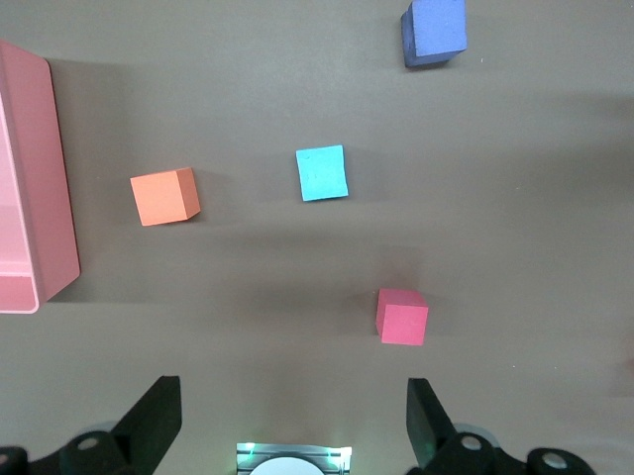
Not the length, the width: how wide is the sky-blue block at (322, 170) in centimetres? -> 5.5
